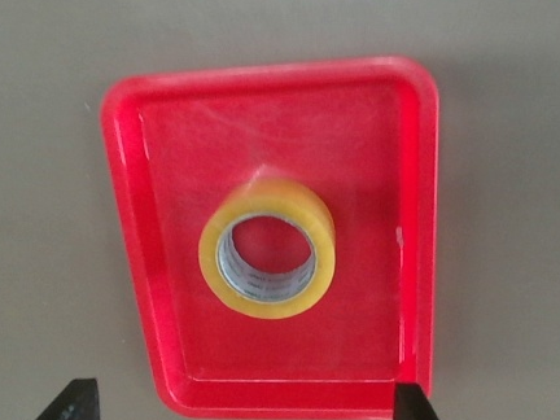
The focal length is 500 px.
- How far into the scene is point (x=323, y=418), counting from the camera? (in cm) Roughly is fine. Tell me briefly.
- Roughly 48 cm.
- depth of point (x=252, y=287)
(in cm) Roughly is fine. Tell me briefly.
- It's about 44 cm away.
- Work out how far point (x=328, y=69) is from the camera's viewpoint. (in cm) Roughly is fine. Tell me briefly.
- 38 cm.
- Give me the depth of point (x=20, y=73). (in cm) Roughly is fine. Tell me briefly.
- Maybe 43 cm.
